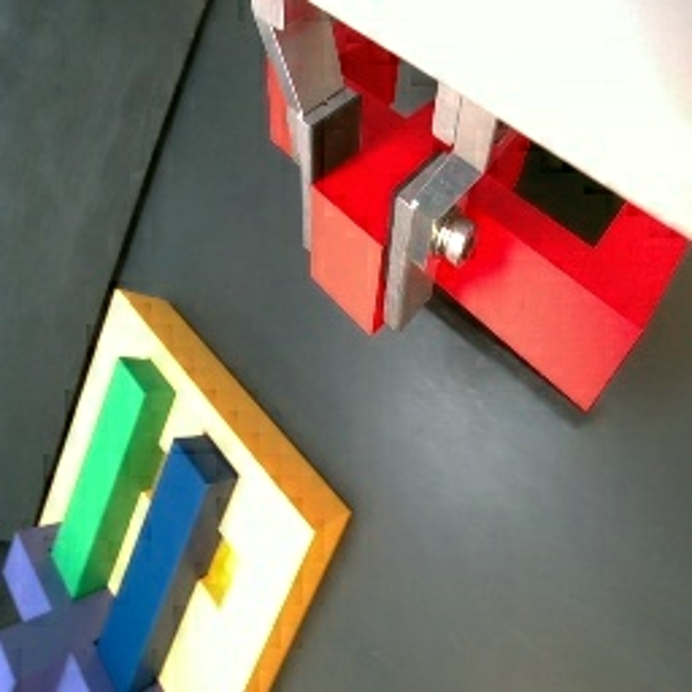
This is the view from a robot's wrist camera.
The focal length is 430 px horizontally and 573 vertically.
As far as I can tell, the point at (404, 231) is 0.123 metres from the camera.
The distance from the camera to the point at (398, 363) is 0.287 metres.
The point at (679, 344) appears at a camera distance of 0.216 metres.
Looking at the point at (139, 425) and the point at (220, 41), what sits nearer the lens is the point at (139, 425).
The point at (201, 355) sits 0.346 metres from the camera.
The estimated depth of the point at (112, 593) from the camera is 0.333 metres.
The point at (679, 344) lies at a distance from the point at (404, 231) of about 0.185 metres.
